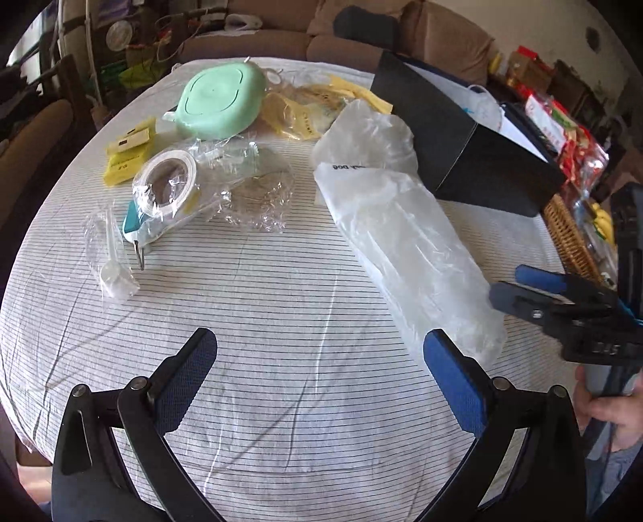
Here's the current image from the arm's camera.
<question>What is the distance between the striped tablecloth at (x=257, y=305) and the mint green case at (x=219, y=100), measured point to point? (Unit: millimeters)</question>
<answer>244 millimeters.</answer>
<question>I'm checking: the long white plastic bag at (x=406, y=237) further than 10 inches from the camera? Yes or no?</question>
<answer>No.</answer>
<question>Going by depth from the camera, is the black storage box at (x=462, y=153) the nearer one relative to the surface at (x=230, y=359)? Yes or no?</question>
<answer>No.</answer>
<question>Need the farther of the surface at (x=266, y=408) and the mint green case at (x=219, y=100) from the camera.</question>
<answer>The mint green case at (x=219, y=100).</answer>
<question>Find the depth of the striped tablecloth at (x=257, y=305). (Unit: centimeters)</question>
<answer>18 centimeters.</answer>
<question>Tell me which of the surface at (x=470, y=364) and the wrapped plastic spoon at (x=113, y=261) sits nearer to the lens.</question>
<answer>The surface at (x=470, y=364).</answer>
